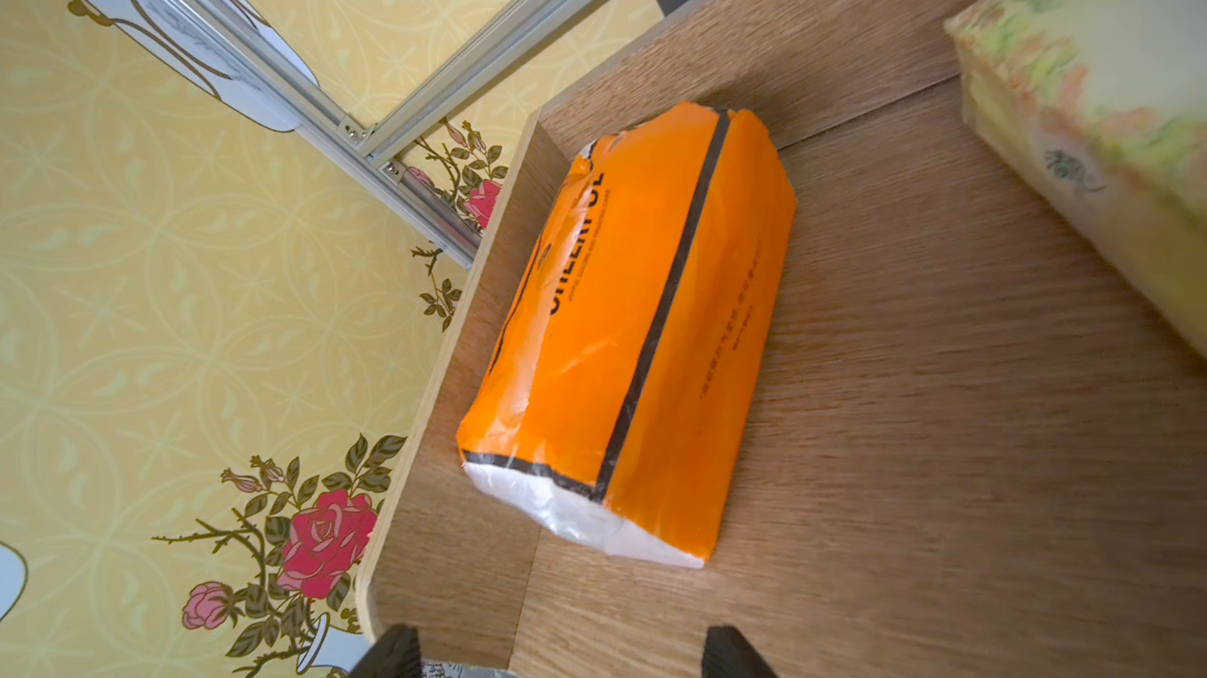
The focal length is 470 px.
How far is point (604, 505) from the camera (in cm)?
13.5
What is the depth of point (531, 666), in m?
0.203
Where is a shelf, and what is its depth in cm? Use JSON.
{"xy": [955, 469], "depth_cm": 13.9}
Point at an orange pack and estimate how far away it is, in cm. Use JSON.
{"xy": [629, 338], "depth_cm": 14.5}
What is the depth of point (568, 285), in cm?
15.9
